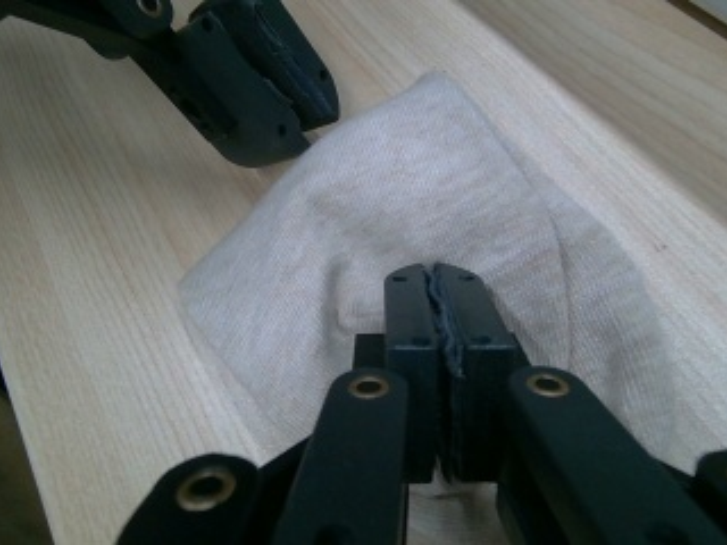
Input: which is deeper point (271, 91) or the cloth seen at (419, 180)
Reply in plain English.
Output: Comparing point (271, 91) with the cloth seen at (419, 180), the object at greater depth is point (271, 91).
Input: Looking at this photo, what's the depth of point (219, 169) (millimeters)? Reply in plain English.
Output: In this image, the depth of point (219, 169) is roughly 153 mm.
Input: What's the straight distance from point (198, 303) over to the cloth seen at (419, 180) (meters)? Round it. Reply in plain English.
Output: The Euclidean distance from point (198, 303) to the cloth seen at (419, 180) measures 0.05 m.
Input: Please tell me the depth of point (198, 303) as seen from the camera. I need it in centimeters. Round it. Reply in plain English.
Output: Point (198, 303) is at a depth of 10 cm.
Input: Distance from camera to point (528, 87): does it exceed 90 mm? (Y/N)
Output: Y.
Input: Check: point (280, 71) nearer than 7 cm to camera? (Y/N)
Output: N.
